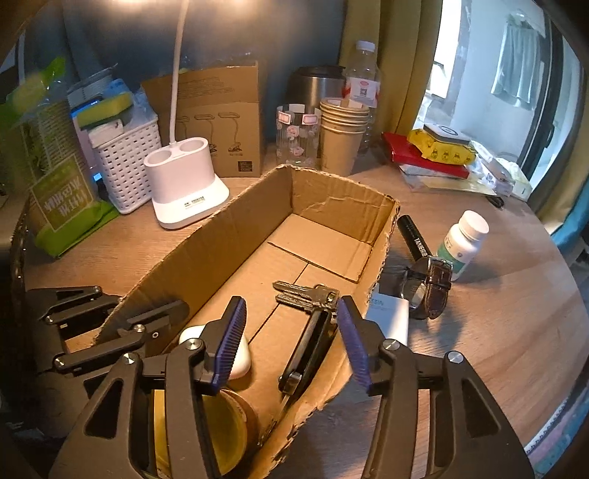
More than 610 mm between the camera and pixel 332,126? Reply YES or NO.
NO
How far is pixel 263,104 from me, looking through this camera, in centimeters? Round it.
Approx. 30 cm
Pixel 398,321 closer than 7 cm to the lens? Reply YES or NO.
NO
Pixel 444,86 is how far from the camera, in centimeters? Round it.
Approx. 138 cm
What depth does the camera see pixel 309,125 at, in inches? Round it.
Approx. 11 in
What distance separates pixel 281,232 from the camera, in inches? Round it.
Approx. 10 in
